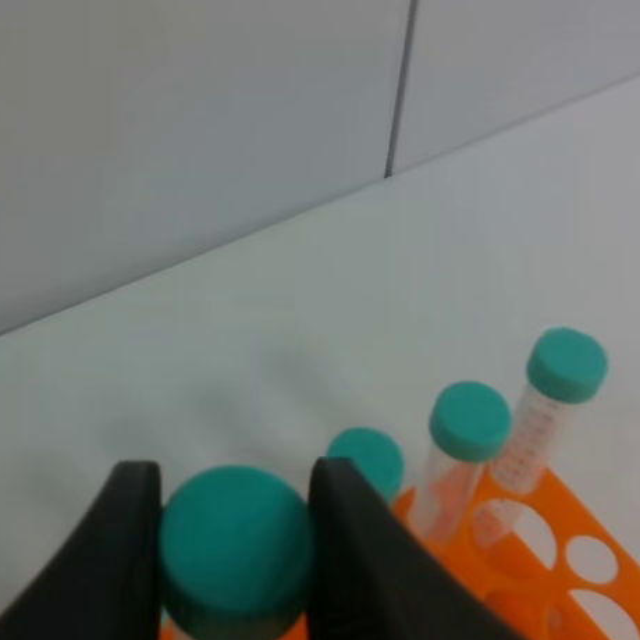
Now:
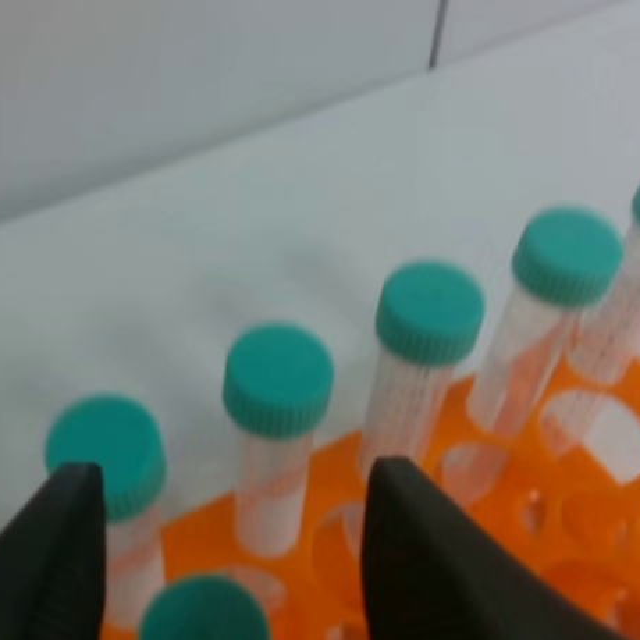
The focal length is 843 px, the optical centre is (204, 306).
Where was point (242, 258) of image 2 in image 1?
[222, 365]
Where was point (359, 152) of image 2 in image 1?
[325, 257]
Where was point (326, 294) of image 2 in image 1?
[296, 399]
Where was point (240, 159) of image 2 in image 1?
[218, 267]
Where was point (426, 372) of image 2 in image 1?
hidden
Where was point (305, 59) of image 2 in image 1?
[274, 177]
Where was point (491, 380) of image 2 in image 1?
[425, 506]
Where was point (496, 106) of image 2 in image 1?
[446, 208]
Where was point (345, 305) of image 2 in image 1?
[313, 409]
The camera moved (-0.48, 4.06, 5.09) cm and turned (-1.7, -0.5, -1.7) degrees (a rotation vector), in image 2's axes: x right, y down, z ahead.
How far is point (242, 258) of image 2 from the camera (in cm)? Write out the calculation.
Match in image 1: (222, 365)
Lens distortion: small
Corrected for the turn = (222, 365) rotated by (1.7, 0.5, 1.7) degrees = (228, 341)
Shift in y = 341 − 258 = 83 px
Pixels from centre = 341 − 306 = 35 px
Depth = (focal length × move down − pixels from centre × move ahead) ÷ shift = (843 × 4.06 − 35 × 5.09) ÷ 83 = (3422.58 − 178.15) ÷ 83 = 3244.43 ÷ 83 = 39.1 cm
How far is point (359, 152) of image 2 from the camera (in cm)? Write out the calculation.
Match in image 1: (325, 257)
Lens distortion: small
Corrected for the turn = (325, 257) rotated by (1.7, 0.5, 1.7) degrees = (335, 236)
Shift in y = 236 − 152 = 84 px
Pixels from centre = 236 − 306 = -70 px
Depth = (focal length × move down − pixels from centre × move ahead) ÷ shift = (843 × 4.06 − (-70) × 5.09) ÷ 84 = (3422.58 − (-356.3)) ÷ 84 = 3778.88 ÷ 84 = 45.0 cm
